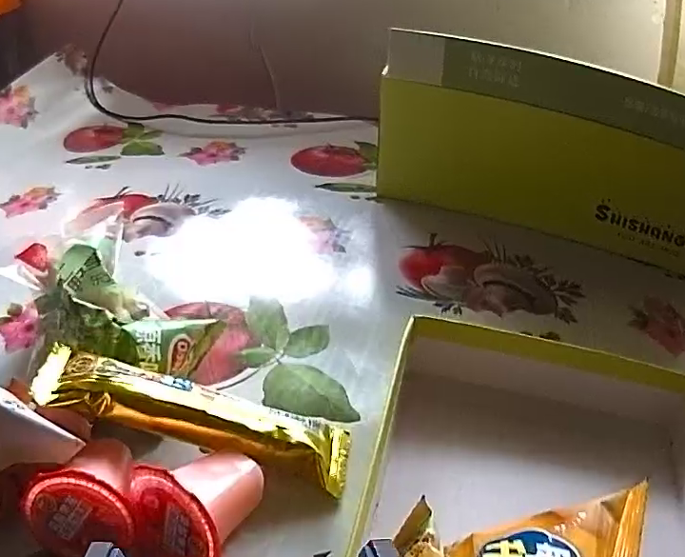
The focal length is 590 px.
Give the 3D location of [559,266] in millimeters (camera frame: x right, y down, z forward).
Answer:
(151, -14, 388)

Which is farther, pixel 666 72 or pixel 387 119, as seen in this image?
pixel 666 72

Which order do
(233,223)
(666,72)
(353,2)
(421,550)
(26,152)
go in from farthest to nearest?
(353,2) → (26,152) → (666,72) → (233,223) → (421,550)

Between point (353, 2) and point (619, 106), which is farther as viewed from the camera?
point (353, 2)

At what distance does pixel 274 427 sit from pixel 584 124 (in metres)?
0.293

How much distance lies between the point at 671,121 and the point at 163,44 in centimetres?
61.1

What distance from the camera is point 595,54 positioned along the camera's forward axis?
0.597 m

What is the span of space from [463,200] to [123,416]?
302 millimetres

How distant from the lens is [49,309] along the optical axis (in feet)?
0.949

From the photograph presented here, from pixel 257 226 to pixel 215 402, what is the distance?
0.664 feet

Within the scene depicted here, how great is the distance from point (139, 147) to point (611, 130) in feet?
1.359

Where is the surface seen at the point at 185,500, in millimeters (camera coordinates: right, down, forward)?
(-51, 73, 178)

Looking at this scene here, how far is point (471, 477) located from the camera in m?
0.238

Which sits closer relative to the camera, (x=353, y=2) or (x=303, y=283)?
(x=303, y=283)

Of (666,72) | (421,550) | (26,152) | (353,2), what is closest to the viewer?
(421,550)

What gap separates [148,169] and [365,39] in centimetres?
32.9

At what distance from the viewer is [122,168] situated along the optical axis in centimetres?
49.7

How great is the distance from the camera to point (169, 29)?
0.699 meters

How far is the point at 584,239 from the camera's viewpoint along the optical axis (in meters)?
0.414

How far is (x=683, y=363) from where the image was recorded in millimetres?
317

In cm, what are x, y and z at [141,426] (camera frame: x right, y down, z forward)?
(-8.0, 5.8, 21.9)

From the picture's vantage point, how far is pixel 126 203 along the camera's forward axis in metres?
0.436

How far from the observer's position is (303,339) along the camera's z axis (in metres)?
0.310
